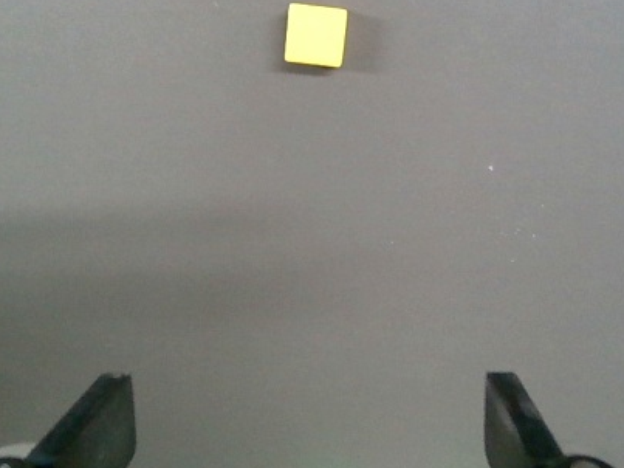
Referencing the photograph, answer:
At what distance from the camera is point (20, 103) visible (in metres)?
0.60

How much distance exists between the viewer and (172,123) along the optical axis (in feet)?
1.96

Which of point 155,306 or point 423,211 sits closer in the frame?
point 423,211

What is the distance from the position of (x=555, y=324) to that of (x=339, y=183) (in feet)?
0.91

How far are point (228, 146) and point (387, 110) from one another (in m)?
0.16

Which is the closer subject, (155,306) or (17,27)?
(17,27)

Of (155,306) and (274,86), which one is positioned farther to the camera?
(155,306)

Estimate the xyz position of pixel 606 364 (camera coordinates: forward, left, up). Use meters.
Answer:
(0.651, -0.321, -0.142)

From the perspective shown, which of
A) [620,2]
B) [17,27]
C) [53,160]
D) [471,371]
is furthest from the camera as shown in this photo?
[471,371]

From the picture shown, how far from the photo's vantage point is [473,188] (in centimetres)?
59.7

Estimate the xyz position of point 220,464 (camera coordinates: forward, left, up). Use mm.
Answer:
(729, 106, -268)

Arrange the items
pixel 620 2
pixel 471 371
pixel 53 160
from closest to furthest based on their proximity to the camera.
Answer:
pixel 620 2
pixel 53 160
pixel 471 371

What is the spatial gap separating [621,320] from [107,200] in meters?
0.56

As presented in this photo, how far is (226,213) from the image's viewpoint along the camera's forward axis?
0.62 meters

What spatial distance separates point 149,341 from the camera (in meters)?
0.68

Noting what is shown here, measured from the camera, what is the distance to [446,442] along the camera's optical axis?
27.47 inches

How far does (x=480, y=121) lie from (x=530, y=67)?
0.07m

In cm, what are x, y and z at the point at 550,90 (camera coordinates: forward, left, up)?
(55.9, -23.0, 13.8)

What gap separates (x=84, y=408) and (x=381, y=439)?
2.001ft

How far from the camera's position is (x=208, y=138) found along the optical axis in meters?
0.60

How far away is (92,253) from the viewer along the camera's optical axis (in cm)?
65.2

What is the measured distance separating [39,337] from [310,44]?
44.8cm

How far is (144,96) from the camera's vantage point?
1.938 ft
